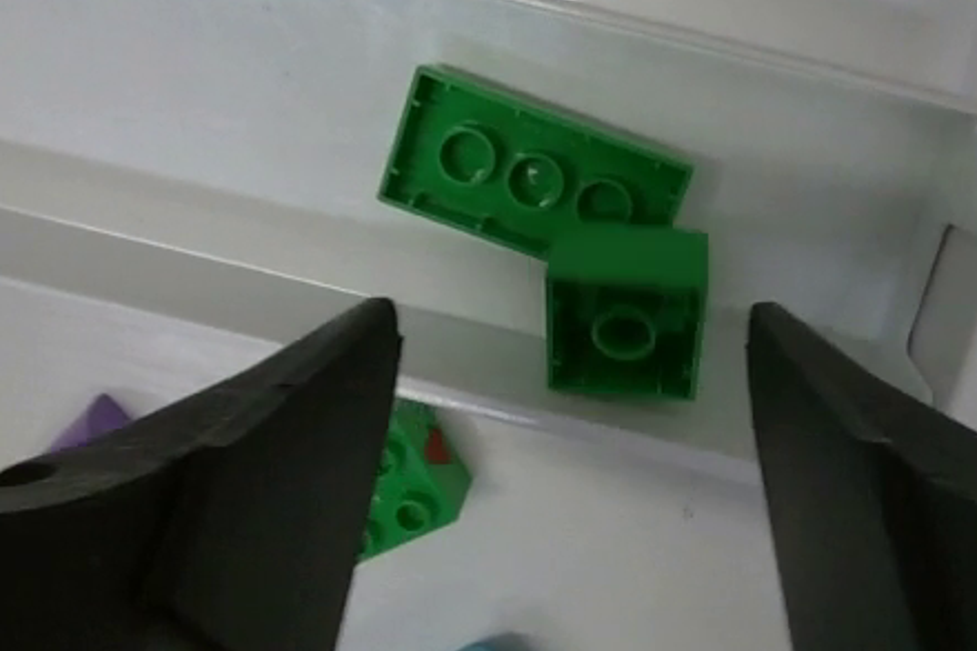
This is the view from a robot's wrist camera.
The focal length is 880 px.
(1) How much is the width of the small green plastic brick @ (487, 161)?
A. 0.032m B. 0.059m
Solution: A
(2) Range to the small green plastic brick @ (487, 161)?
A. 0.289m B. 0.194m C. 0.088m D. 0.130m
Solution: B
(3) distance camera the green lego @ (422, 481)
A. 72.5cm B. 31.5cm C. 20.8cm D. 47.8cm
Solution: C
